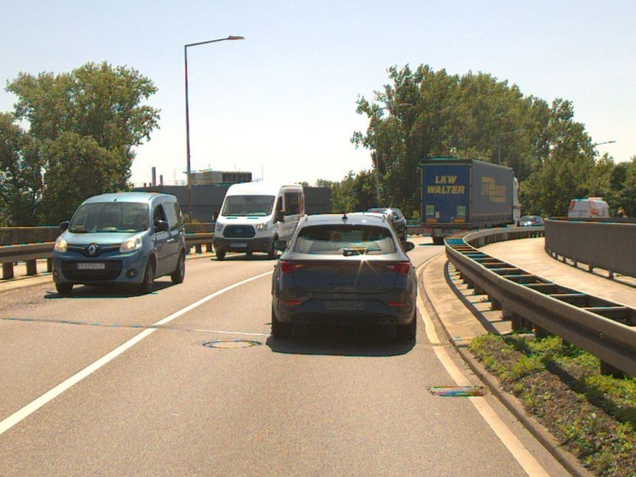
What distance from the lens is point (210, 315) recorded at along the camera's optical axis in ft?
50.8

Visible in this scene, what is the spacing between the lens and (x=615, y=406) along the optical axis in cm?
715

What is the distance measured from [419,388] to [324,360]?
183cm

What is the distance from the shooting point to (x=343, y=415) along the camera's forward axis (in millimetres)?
8137

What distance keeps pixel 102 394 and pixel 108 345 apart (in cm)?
310

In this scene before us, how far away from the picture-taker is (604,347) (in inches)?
298

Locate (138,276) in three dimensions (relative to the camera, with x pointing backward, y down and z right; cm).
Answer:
(-1898, 66, -325)

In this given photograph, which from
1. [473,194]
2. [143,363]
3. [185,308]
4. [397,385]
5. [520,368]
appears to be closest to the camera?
[520,368]

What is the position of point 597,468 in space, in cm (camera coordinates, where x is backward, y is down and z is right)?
(-622, 127, 161)

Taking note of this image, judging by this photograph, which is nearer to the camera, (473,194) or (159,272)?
(159,272)

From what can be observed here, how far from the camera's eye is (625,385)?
7.74 meters

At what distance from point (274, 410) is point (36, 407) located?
1859mm

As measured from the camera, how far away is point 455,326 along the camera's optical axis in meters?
13.4

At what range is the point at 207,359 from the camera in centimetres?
1123

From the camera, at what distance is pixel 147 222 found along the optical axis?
68.4ft

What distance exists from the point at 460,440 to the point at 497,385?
2.04 metres

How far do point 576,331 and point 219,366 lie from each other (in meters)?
3.81

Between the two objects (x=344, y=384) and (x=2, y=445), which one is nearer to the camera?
(x=2, y=445)

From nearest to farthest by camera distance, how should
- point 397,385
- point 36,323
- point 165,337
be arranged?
point 397,385
point 165,337
point 36,323

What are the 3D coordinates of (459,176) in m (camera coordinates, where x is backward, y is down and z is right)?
(-51.99, -2.92, 6.89)

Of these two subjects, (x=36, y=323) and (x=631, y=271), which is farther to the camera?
(x=631, y=271)

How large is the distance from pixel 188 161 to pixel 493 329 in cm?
3395

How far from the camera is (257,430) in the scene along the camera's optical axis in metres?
7.53
